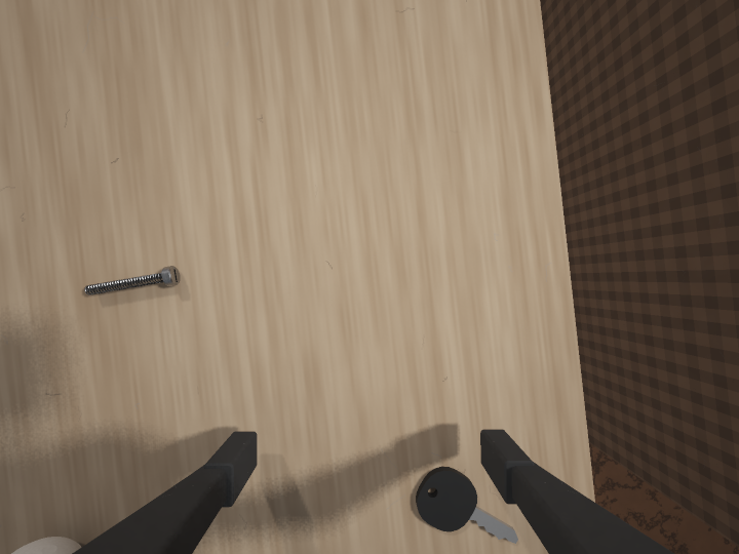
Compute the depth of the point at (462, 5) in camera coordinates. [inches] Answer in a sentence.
From the lens, the point at (462, 5) is about 5.5 in away.
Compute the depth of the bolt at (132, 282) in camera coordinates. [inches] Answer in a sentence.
From the lens, the bolt at (132, 282) is about 5.1 in away.
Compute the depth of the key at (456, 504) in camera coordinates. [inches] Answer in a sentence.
From the lens, the key at (456, 504) is about 5.4 in away.
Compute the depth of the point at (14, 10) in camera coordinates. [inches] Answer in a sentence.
From the lens, the point at (14, 10) is about 5.2 in away.
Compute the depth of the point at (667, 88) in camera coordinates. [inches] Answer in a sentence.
From the lens, the point at (667, 88) is about 17.3 in away.
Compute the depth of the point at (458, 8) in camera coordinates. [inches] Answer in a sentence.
From the lens, the point at (458, 8) is about 5.5 in away.
